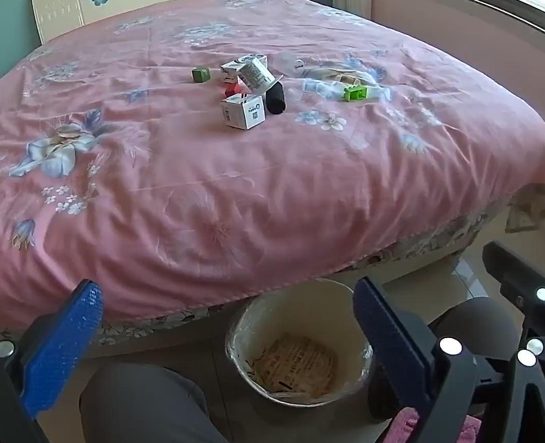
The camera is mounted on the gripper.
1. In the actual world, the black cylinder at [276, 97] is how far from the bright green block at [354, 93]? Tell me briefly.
Looks like 15.9 cm.
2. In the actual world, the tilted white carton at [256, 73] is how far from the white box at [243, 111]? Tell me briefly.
Looks like 11.8 cm.
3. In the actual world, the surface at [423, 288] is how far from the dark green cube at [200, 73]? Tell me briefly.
Looks like 86.5 cm.
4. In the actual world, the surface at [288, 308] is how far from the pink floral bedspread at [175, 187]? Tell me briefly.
Looks like 38.0 cm.
